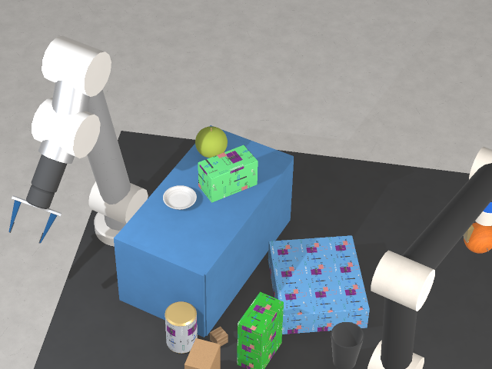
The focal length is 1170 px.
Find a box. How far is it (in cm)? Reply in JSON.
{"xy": [227, 173], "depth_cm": 279.1}
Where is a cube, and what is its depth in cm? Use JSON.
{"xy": [219, 336], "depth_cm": 278.0}
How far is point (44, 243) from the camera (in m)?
4.293
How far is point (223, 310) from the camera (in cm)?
286.5
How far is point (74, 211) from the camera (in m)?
4.413
